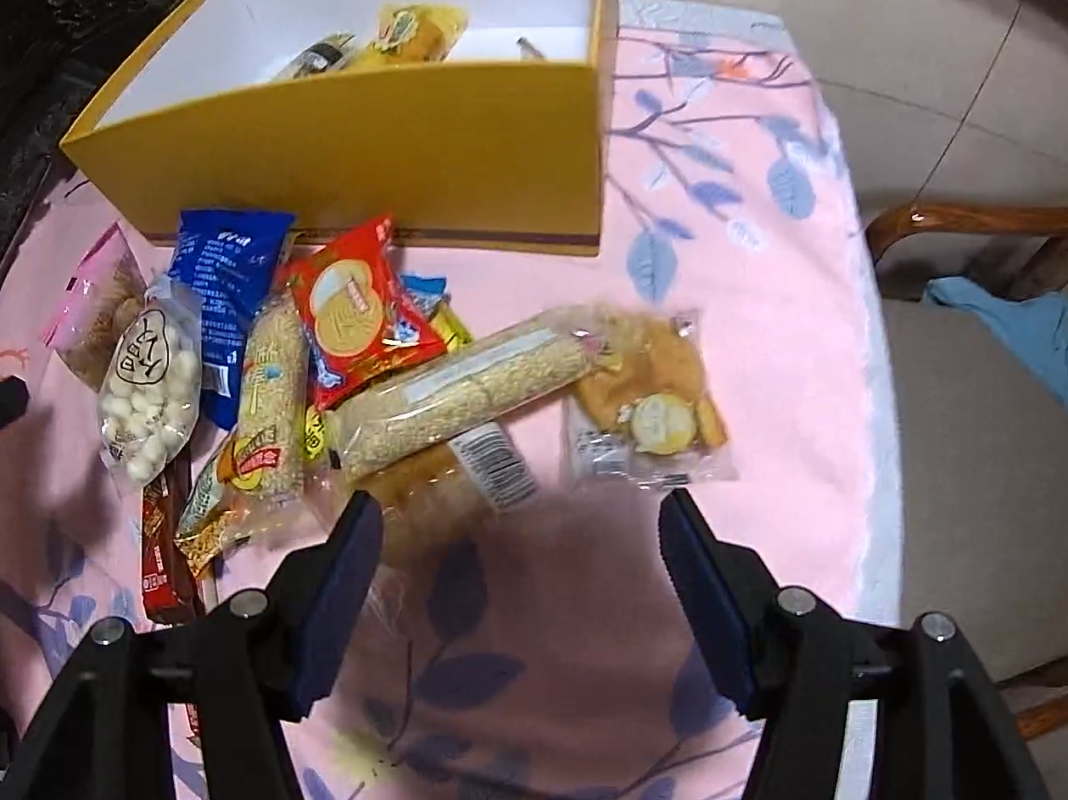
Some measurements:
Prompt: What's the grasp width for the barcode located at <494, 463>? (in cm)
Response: 1.9 centimeters.

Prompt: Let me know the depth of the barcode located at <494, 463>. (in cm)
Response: 18.7 centimeters.

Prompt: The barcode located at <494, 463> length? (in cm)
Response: 3.3 centimeters.

